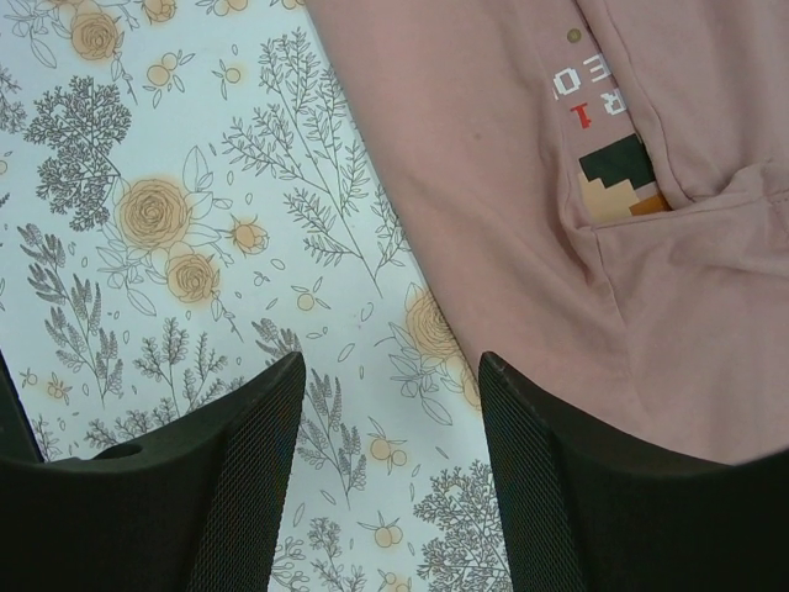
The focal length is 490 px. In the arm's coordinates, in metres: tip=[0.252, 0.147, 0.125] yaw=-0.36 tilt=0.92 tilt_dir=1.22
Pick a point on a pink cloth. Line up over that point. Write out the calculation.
Pink cloth: at (647, 320)
Going straight down, the gripper lands at: (394, 348)
Gap right in the image ≈ 0.128 m
Gap up in the image ≈ 0.016 m
Image right, in the arm's axes = (cos(yaw), sin(yaw)) = (cos(-0.36), sin(-0.36)) = (0.936, -0.352)
Image up, in the arm's axes = (-sin(yaw), cos(yaw)) = (0.352, 0.936)
Move = gap right × image right + gap up × image up = 0.128 × (0.936, -0.352) + 0.016 × (0.352, 0.936) = (0.125, -0.030) m
Target = tip + move = (0.252, 0.147) + (0.125, -0.030) = (0.377, 0.117) m
Length of the move = √(0.125² + (-0.030)²) = 0.129 m
Already lined up (within 0.02 m)? 0.129 ≥ 0.02, so no
